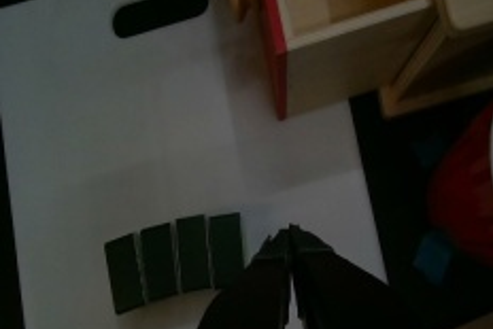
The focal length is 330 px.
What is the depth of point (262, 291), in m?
0.091
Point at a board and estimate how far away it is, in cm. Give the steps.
Location: (128, 124)
Endpoints: (16, 231), (366, 191)
Apparent size = sqrt((366 - 16)^2 + (231 - 191)^2) = 352 px
Actual size: about 27.6 cm
Distance = focal length * actual size / apparent size = 330 * 27.6 / 352 = 25.9 cm
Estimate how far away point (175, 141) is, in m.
0.267
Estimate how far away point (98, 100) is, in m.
0.268
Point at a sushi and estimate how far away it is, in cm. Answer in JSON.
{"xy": [175, 266], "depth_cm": 22.2}
